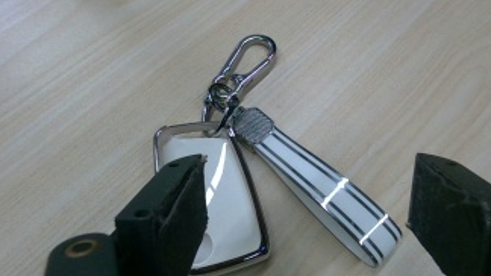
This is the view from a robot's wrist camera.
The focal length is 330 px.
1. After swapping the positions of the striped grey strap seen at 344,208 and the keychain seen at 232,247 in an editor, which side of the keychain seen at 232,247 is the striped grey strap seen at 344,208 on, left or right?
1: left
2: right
1
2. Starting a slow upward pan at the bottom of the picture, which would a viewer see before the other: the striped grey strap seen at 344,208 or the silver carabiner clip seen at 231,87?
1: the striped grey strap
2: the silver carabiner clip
1
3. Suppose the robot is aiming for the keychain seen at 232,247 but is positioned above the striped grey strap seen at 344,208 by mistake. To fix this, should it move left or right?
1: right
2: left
2
